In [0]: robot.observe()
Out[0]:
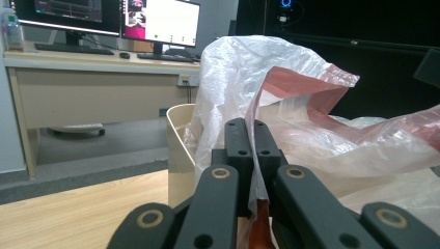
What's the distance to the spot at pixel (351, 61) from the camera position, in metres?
About 1.15 meters from the camera.

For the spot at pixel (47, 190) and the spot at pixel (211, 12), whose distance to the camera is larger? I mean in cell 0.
the spot at pixel (211, 12)

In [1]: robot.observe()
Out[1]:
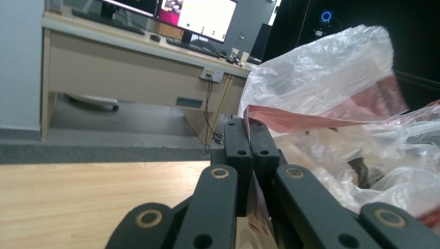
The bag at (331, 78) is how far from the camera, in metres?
0.16 meters, roughly.

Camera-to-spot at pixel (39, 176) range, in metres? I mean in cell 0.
1.36 meters from the camera.

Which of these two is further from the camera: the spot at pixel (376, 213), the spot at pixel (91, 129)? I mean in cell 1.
the spot at pixel (91, 129)

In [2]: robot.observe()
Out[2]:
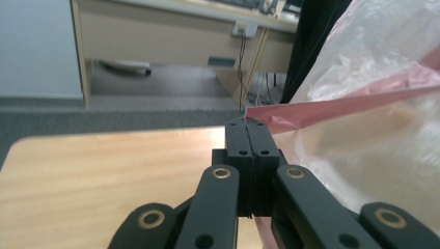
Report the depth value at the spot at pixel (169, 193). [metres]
Around 0.39 meters.

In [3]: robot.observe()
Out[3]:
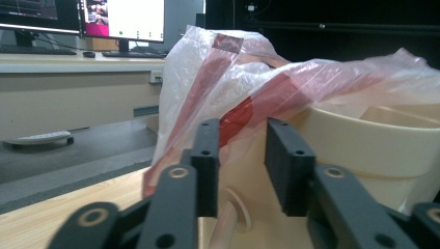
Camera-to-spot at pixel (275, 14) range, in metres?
Maybe 1.40 meters.

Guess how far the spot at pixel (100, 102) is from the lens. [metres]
Looks like 1.41 meters.

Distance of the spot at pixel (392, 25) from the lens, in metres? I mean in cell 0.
Approximately 0.99 meters.

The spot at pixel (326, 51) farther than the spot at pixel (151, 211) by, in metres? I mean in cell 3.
1.14 meters, approximately.

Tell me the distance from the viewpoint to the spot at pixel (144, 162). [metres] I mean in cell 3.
It's about 1.68 meters away.

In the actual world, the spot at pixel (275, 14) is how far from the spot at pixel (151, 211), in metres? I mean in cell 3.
approx 1.56 meters

